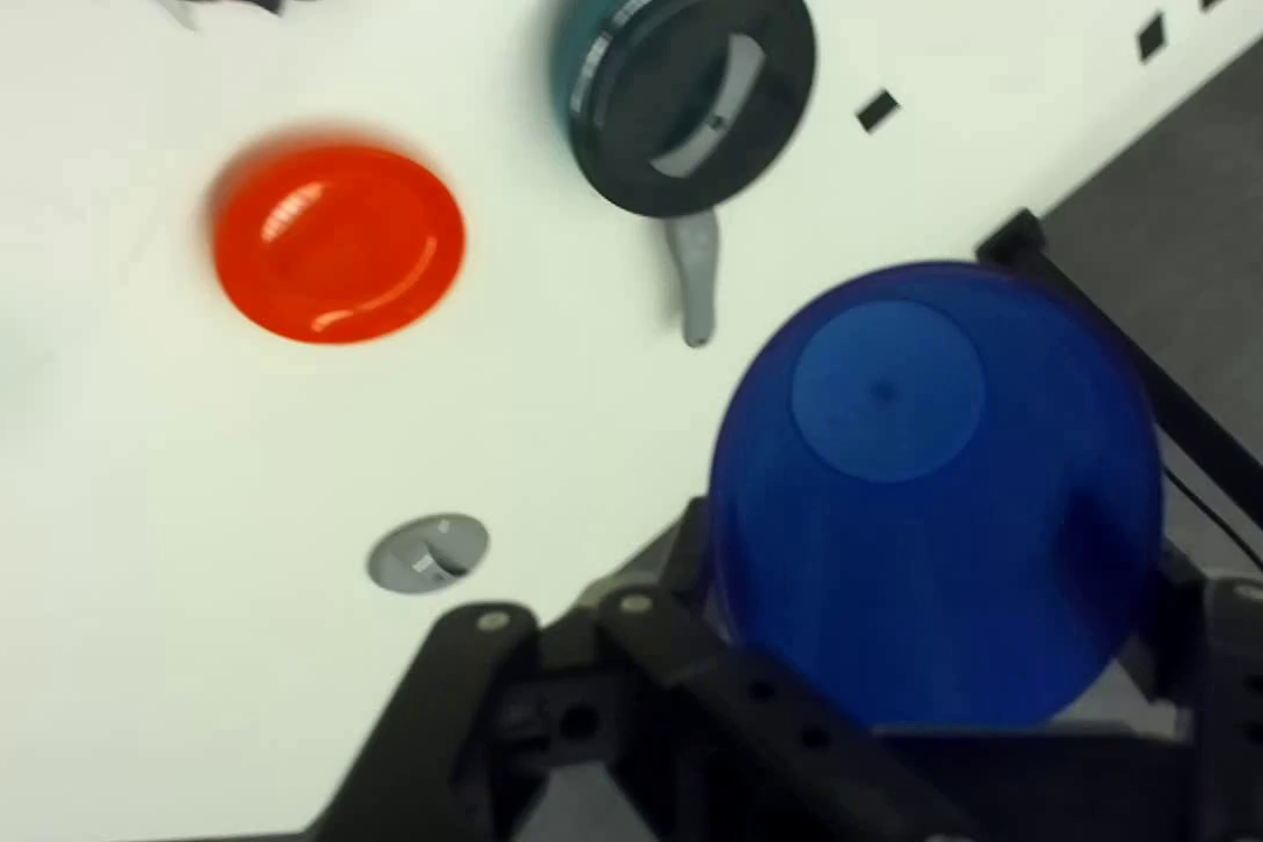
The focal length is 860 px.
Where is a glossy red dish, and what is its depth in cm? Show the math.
Position in the image: (338, 246)
Endpoints: (337, 133), (337, 344)
Span in the image = 344 - 133 = 211 px
Physical span: about 8.9 cm
Depth = focal length * physical span / span in the image = 860 * 8.9 / 211 = 36.3 cm
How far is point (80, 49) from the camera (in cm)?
26.8
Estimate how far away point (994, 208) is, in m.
0.545
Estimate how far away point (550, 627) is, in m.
0.114
